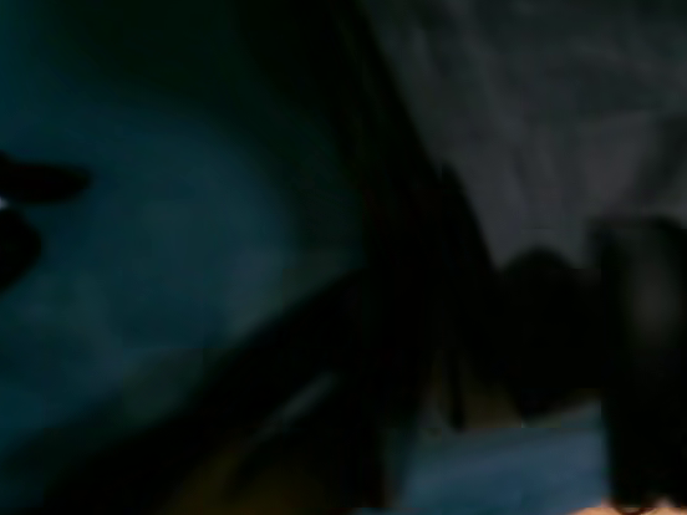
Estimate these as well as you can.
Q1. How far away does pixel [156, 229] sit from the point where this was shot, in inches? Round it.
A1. About 6 inches.

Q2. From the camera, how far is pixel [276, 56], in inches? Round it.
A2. About 6 inches.

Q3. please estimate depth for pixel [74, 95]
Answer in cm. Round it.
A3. About 15 centimeters.

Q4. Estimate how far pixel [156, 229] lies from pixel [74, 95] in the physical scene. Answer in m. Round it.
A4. About 0.03 meters.

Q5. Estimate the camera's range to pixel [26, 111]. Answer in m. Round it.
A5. About 0.16 meters.

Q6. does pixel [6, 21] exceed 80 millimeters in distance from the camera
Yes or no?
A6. Yes.

